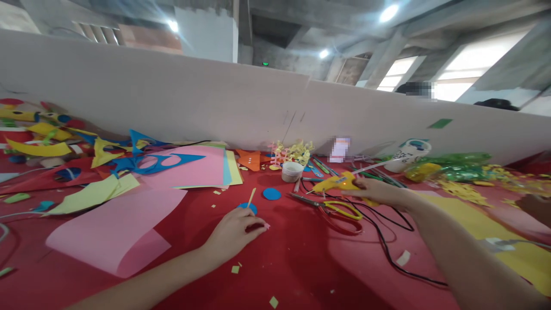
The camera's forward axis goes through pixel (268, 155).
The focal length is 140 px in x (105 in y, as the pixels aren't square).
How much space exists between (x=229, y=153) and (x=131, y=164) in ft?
0.965

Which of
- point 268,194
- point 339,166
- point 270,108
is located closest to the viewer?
point 268,194

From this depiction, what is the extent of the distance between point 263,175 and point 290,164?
0.374ft

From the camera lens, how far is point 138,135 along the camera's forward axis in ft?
1.453

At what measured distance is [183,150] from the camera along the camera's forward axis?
0.487 meters

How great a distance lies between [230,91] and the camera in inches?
17.29

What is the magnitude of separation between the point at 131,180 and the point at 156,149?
0.700 ft

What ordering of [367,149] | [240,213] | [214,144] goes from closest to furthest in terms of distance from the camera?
[240,213]
[214,144]
[367,149]

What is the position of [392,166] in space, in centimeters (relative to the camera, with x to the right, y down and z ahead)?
(59.4, 7.1, 64.9)

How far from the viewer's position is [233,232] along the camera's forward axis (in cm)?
23.1

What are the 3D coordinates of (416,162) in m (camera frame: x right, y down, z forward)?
(0.665, 0.045, 0.605)

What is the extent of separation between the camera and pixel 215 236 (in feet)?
0.757

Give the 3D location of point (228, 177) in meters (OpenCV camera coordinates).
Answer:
(-0.130, 0.094, 0.444)

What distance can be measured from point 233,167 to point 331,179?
0.322 m

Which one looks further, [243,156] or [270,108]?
[243,156]

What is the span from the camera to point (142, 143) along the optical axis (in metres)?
0.526

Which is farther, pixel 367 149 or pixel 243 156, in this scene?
pixel 367 149

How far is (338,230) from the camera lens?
315 millimetres

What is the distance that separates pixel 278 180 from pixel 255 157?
161 mm

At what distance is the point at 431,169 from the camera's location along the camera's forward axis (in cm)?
57.2

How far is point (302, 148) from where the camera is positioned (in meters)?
0.621

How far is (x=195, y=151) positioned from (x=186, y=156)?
0.050m

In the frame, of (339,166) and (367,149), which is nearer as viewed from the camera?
(339,166)
